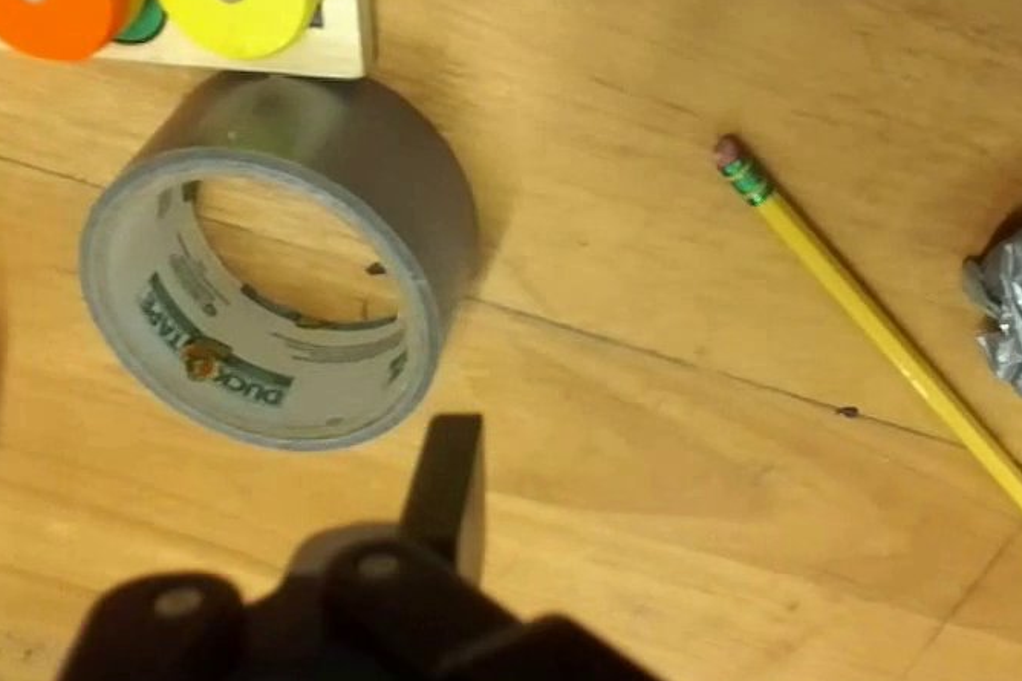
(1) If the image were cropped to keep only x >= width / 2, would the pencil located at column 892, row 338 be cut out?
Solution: no
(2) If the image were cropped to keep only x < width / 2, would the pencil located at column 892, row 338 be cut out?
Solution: yes
